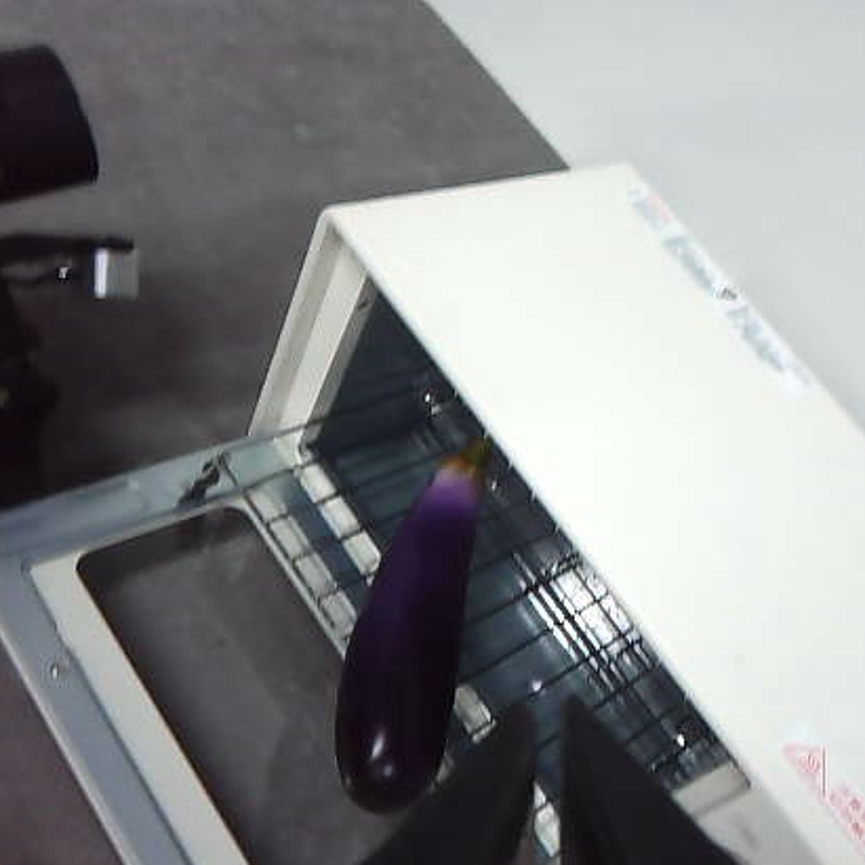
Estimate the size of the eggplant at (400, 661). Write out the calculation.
Actual span ~ 15.4 cm
Edge pixels: (378, 812), (426, 489)
Apparent span = sqrt((426 - 378)**2 + (812 - 489)**2) = 327 px
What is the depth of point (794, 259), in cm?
76.8
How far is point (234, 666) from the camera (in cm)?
49.0
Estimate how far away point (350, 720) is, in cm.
38.9
